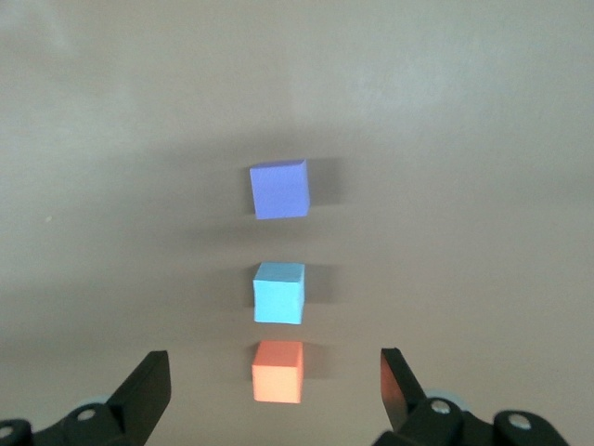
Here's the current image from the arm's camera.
Q1. Which one is closer up, the surface at <124, 366> or the surface at <541, 32>? Format: JSON
A1. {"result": "surface at <541, 32>"}

Q2. What's the distance to the purple block near <281, 190> from the camera position (cm)? Format: JSON
A2. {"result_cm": 41.1}

Q3. Depth to the surface at <90, 242>, please. Answer in cm. Format: JSON
A3. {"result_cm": 52.4}

Q4. Tell me the distance from the viewpoint to the surface at <293, 17>. Answer in cm. Format: JSON
A4. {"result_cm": 40.7}

Q5. From this vantage point, how far off is the surface at <576, 152> (cm)? Format: JSON
A5. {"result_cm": 42.2}

